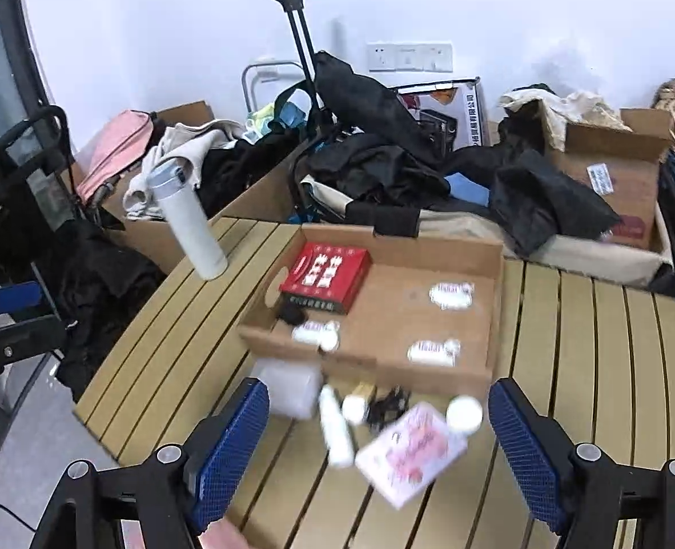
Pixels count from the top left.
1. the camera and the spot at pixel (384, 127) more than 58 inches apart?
No
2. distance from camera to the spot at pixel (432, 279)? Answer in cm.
50
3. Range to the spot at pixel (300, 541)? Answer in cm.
29
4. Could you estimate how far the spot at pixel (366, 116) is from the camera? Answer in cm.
77
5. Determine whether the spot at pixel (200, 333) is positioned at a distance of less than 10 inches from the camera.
No
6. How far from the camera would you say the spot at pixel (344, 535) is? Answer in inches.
11
